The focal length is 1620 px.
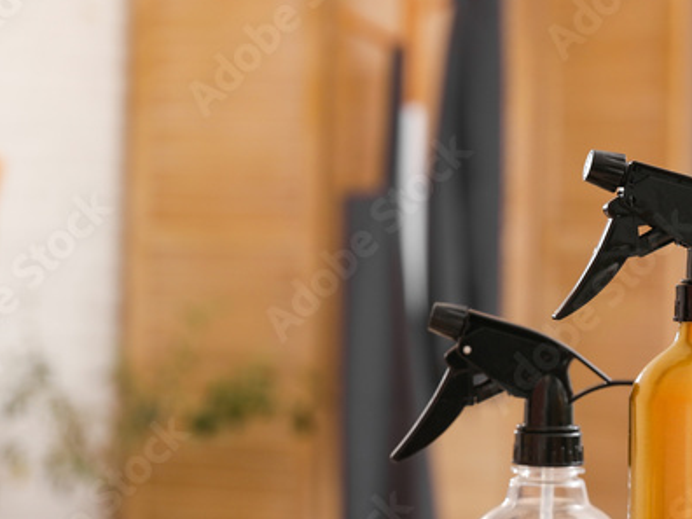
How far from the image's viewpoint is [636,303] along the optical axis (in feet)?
9.89

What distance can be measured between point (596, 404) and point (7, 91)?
1.28 m

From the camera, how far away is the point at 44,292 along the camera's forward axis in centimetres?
317

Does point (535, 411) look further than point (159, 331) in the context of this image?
No

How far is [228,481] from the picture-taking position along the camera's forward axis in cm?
308

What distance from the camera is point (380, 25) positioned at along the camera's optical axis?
306 centimetres

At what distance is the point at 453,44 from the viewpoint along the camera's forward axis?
3.01m

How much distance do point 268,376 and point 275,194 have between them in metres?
0.35

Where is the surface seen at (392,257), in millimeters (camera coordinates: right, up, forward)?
(82, 3, 2954)

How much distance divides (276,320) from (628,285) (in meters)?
0.65

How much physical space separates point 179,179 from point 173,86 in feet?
0.60

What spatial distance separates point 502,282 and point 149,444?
746 mm

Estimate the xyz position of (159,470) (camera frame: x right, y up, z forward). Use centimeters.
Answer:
(-36, -42, 315)

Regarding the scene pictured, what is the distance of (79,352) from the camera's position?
125 inches

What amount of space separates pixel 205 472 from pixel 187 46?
2.72ft

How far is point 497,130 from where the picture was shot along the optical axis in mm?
3015

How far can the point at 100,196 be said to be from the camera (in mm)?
3209

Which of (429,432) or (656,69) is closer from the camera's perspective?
(429,432)

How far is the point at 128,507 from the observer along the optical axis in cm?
318

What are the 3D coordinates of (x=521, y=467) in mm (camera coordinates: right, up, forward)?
(74, -89, 699)

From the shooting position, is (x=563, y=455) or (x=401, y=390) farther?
(x=401, y=390)
